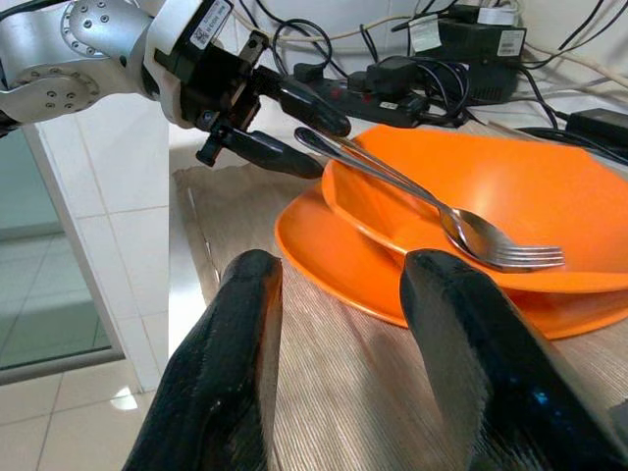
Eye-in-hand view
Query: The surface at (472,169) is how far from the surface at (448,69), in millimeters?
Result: 308mm
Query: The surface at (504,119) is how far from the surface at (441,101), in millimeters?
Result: 106mm
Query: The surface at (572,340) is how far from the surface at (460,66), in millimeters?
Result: 453mm
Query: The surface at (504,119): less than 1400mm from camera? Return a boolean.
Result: True
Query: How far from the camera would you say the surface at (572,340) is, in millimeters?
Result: 204mm
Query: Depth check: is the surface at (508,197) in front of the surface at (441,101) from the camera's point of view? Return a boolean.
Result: True
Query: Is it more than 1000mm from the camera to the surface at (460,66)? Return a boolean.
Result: False
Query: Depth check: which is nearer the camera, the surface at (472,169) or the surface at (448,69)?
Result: The surface at (472,169)
